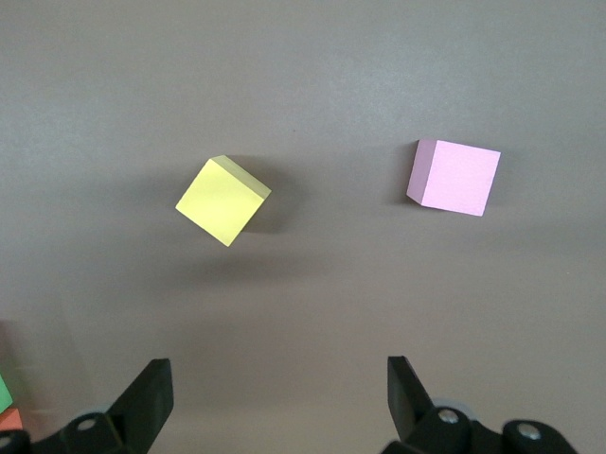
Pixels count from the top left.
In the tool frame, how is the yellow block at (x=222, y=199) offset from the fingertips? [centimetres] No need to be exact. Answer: The gripper should go 7 cm to the left, 7 cm up and 19 cm forward.
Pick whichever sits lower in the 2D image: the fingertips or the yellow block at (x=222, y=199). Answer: In the 2D image, the fingertips appear lower than the yellow block at (x=222, y=199).
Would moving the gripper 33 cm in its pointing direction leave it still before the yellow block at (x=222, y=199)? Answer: No.
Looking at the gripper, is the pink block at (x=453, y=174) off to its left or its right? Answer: Going by the photo, right.
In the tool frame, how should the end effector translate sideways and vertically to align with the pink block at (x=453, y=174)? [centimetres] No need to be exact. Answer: To line the gripper up with the pink block at (x=453, y=174) in its own frame, it should move 15 cm to the right and 9 cm up.
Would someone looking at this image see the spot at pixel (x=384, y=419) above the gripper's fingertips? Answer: No.
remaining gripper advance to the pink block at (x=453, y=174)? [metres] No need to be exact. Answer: 0.18 m.
